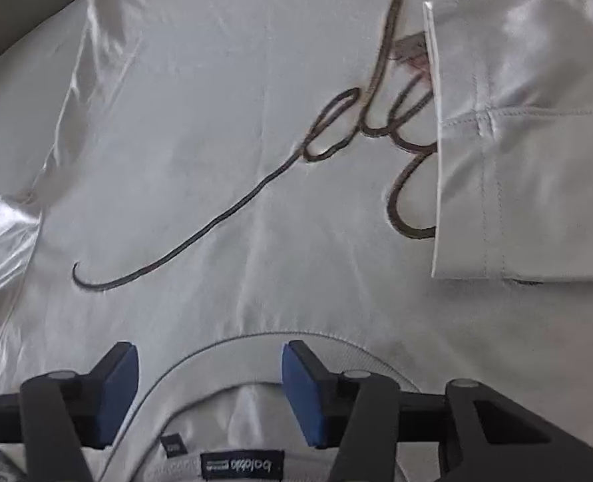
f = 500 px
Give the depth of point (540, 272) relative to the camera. 15.1 cm
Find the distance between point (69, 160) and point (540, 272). 32.6 cm
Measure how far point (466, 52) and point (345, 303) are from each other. 12.8 cm
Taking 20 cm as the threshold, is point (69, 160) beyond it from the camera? Yes
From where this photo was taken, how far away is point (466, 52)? 20.9 cm
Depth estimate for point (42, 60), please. 48.7 cm
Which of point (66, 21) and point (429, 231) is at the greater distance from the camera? Point (66, 21)
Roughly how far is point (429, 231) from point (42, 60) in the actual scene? 49.9 cm
